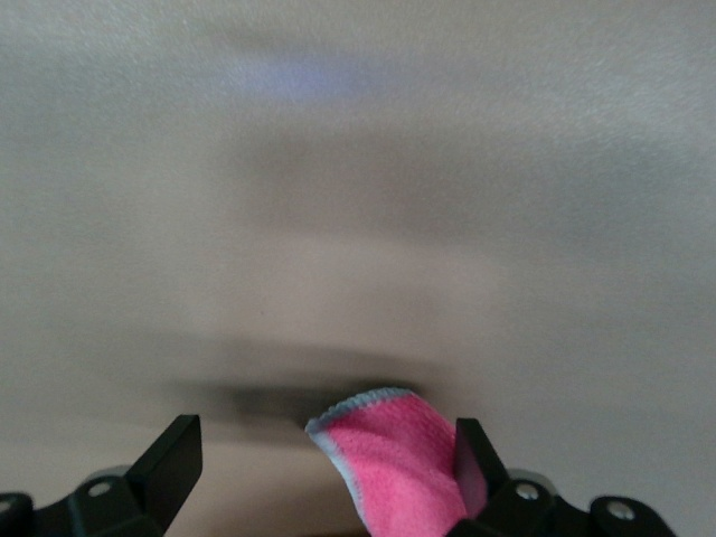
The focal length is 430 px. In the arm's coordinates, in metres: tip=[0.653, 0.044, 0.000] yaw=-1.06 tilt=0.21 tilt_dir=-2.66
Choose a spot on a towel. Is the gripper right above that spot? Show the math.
Towel: at (386, 441)
Where the gripper would land: (332, 427)
Error right in the picture ≈ 0.020 m
Error up in the picture ≈ 0.005 m (measured in the arm's xy plane; from this camera angle, the point appears below the landing spot)
Picture right, in the arm's axes = (cos(yaw), sin(yaw)) = (cos(-1.06), sin(-1.06)) = (0.489, -0.872)
Picture up, in the arm's axes = (-sin(yaw), cos(yaw)) = (0.872, 0.489)
Move = error right × picture right + error up × picture up = 0.020 × (0.489, -0.872) + 0.005 × (0.872, 0.489) = (0.014, -0.015) m
Target = tip + move = (0.653, 0.044) + (0.014, -0.015) = (0.667, 0.029) m
Length of the move = √(0.014² + (-0.015)²) = 0.021 m
Lined up (within 0.02 m)? 0.021 ≥ 0.02, so no
